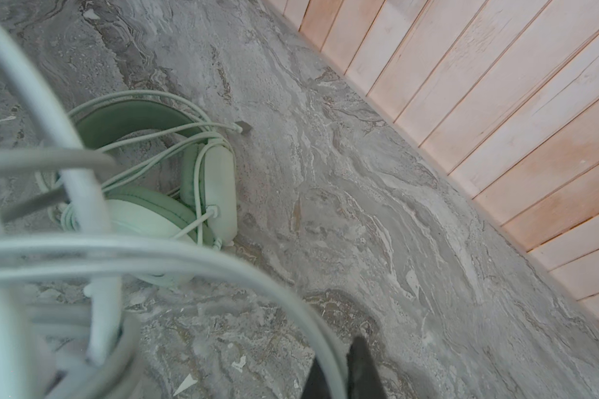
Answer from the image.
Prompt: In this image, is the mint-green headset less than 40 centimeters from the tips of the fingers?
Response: yes

